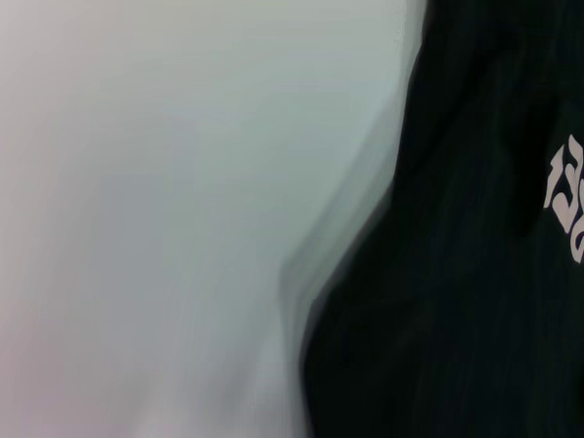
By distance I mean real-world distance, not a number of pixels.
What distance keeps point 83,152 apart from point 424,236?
0.124m

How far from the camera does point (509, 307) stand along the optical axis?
11.26 inches

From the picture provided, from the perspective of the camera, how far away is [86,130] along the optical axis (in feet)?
0.400

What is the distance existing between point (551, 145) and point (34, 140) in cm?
23.0

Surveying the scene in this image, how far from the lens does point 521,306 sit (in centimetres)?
30.0

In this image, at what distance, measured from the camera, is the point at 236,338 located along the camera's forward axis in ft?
0.521

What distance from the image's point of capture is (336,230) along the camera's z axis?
7.47 inches

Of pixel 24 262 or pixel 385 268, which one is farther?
pixel 385 268

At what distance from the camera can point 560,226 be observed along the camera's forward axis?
13.42 inches

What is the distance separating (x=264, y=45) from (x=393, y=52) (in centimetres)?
6.4

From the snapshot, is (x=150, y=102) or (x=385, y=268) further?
(x=385, y=268)

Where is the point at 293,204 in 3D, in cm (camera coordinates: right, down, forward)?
(0.1, -0.4, 17.3)

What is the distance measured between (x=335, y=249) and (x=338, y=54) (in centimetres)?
6.1

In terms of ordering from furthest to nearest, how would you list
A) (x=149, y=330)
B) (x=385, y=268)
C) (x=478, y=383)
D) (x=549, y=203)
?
1. (x=549, y=203)
2. (x=478, y=383)
3. (x=385, y=268)
4. (x=149, y=330)

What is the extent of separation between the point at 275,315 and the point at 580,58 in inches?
10.69

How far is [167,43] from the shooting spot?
5.33 inches

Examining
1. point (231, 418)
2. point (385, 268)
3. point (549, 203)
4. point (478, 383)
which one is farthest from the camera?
point (549, 203)

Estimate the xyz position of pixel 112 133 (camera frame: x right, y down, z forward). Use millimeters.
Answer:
(-38, -18, 126)

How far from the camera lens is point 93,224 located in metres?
0.125

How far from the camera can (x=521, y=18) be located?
24.7 cm

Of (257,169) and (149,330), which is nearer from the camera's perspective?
(149,330)

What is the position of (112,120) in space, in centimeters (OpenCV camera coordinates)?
(-3.8, -2.1, 12.6)

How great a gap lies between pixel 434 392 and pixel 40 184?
174mm
